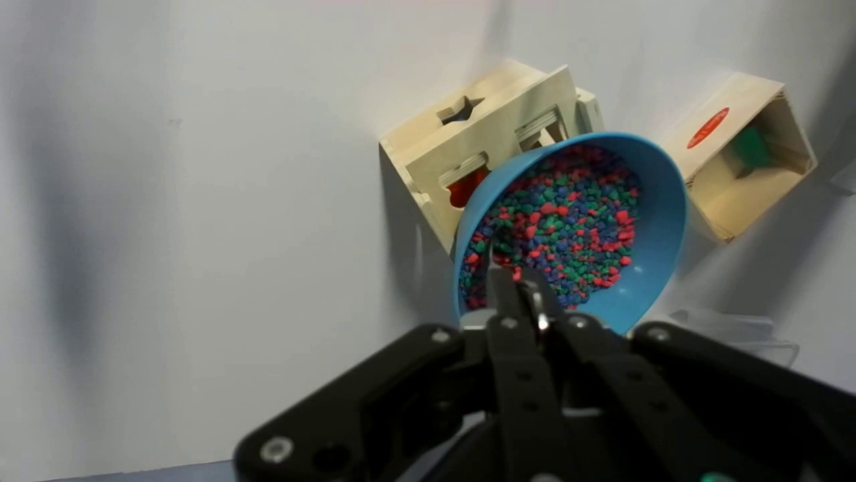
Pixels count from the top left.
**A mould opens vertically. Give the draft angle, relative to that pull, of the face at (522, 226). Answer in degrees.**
89

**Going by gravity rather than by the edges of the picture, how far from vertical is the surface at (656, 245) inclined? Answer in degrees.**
46

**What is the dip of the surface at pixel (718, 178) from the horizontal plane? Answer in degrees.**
3

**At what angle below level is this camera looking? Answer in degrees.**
56

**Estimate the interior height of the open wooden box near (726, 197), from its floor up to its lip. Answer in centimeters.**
5.5

